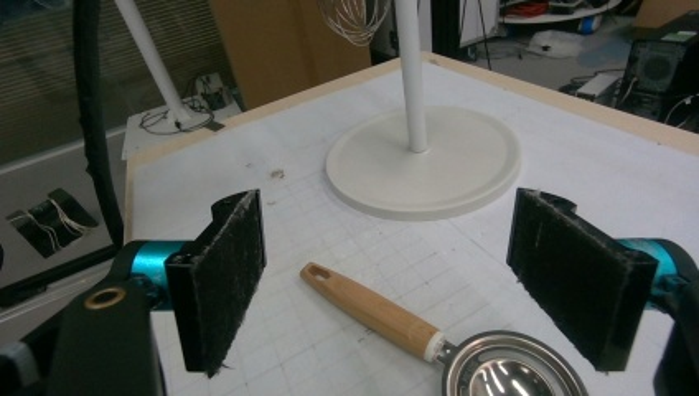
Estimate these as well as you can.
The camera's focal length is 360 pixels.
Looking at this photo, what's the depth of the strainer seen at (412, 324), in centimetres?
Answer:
22.1 cm
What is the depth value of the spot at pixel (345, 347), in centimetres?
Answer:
23.9 cm
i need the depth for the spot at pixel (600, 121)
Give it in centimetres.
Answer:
39.7 cm
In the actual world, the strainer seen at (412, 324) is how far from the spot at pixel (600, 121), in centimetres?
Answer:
34.2 cm
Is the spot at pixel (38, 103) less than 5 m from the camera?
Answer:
Yes
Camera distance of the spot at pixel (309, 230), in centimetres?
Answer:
33.8 cm
